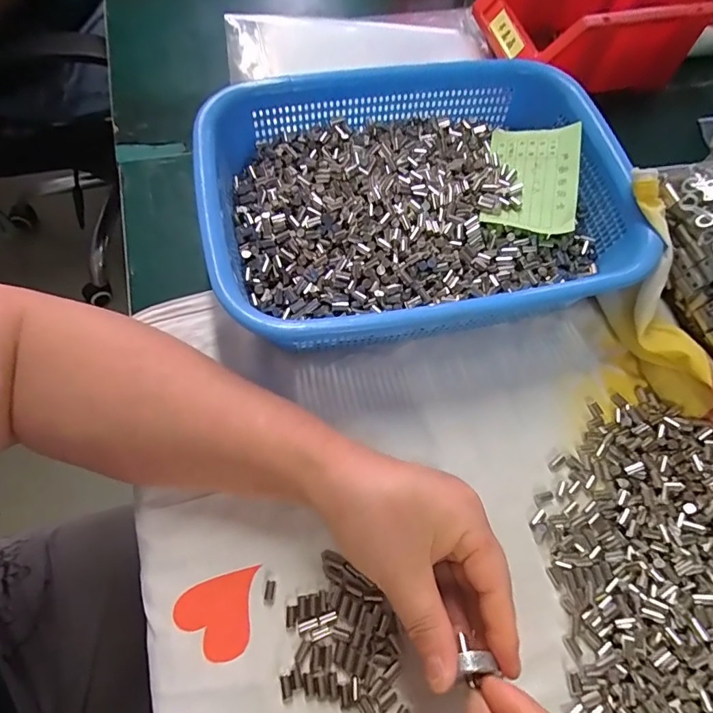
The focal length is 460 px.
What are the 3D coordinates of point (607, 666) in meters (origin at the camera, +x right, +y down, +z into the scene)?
(0.138, 0.170, 0.253)

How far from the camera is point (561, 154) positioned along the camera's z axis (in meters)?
0.340

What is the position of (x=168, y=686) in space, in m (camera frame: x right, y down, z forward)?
(-0.097, 0.171, 0.239)

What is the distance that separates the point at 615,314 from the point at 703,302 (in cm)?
5.1

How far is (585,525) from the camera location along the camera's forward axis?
28.6cm

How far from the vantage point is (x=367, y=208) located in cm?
32.1

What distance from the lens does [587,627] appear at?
0.264 metres

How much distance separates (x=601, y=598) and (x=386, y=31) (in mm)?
496

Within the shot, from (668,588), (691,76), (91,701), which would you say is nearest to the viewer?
(668,588)

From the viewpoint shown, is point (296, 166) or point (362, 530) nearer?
point (362, 530)

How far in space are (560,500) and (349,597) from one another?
144 mm

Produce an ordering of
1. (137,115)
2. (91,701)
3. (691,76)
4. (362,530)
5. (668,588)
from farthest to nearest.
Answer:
(691,76)
(137,115)
(91,701)
(668,588)
(362,530)

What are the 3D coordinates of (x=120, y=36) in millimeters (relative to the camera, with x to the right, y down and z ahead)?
(-244, -331, 477)

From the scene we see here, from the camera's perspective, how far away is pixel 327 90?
341 mm

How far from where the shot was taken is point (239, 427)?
234 millimetres

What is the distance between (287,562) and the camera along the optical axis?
26.7 centimetres

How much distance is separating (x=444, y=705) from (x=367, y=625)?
5.5 cm

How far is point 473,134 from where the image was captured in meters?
0.369

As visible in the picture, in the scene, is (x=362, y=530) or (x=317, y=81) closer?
(x=362, y=530)

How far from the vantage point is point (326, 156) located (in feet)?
1.139

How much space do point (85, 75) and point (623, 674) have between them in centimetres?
95.4

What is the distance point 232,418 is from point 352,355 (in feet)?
0.365

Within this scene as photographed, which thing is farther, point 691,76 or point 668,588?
point 691,76
